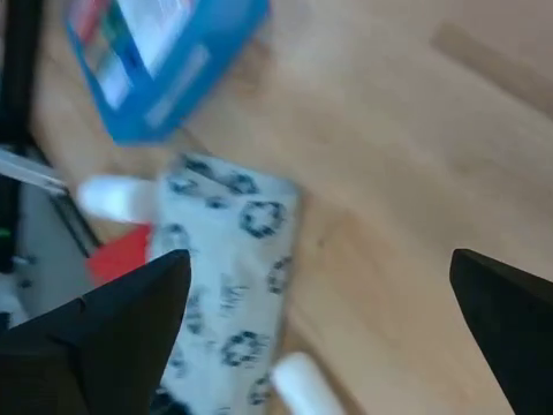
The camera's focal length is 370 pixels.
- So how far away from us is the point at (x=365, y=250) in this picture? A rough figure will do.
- 20cm, roughly.
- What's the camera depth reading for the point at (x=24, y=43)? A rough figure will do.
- I'd say 43cm.
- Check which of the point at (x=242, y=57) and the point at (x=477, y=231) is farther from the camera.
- I think the point at (x=242, y=57).
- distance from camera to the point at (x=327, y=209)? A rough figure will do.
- Somewhere near 22cm.
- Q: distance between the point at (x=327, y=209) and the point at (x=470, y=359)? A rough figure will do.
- Roughly 11cm.
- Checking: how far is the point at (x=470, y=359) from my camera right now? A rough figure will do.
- About 17cm from the camera.
